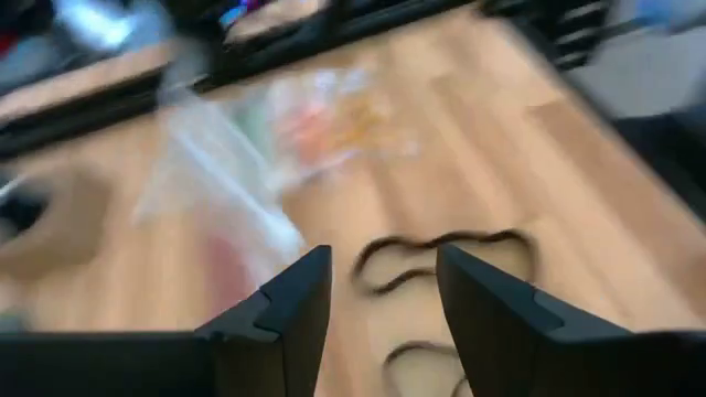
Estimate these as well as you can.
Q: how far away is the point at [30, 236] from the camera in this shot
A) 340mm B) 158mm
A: A
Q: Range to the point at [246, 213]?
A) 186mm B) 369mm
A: B
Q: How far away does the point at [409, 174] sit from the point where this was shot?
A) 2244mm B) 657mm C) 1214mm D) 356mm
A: D
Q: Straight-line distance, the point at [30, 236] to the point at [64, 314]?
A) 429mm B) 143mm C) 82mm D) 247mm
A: C
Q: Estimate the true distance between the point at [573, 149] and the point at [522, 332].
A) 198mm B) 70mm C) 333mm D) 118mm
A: C
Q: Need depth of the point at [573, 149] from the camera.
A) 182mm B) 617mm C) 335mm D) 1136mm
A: C
